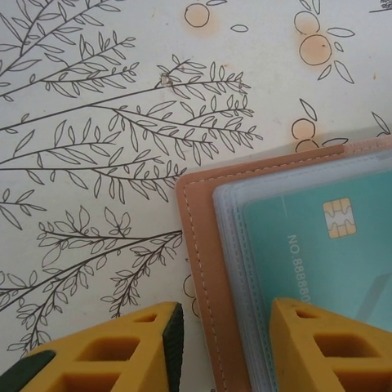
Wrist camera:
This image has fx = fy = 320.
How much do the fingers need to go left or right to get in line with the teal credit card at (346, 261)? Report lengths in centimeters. 3.7 cm right, more or less.
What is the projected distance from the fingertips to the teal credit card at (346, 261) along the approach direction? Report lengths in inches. The teal credit card at (346, 261): 0.5 in.
